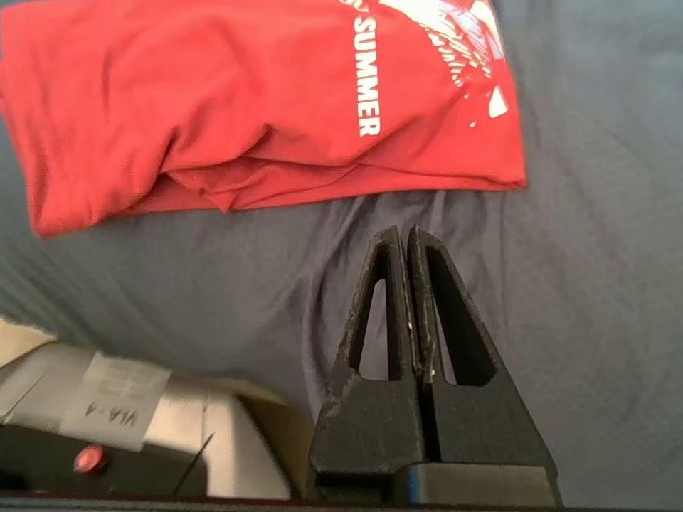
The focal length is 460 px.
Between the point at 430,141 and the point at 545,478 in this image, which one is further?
the point at 430,141

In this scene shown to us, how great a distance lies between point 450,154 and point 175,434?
0.469 meters

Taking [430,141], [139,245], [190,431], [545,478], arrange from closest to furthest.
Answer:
[545,478] < [430,141] < [139,245] < [190,431]

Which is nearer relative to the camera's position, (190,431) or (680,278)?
(680,278)

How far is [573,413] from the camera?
25.5 centimetres

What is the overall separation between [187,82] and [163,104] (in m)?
0.018

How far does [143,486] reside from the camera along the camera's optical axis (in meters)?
0.520

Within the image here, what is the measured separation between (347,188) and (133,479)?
45.3 centimetres

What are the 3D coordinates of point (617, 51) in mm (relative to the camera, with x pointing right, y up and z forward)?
(183, 136, 290)

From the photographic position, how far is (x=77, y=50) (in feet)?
0.917

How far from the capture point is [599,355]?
0.822 feet

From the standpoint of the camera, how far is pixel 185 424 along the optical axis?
534 mm

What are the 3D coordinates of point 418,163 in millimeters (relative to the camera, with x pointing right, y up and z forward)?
(39, 47, 226)

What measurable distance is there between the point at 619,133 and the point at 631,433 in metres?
0.180

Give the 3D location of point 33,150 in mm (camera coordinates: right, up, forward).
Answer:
(-179, 62, 271)

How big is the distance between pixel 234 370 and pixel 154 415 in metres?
0.259

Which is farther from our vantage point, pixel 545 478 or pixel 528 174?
pixel 528 174

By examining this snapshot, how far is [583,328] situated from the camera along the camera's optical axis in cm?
25.1

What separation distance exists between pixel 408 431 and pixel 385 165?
0.561 feet

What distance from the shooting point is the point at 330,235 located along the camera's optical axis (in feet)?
0.917

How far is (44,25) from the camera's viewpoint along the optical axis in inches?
11.23

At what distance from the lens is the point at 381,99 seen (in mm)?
220

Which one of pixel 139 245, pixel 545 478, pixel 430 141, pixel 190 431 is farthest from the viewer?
pixel 190 431
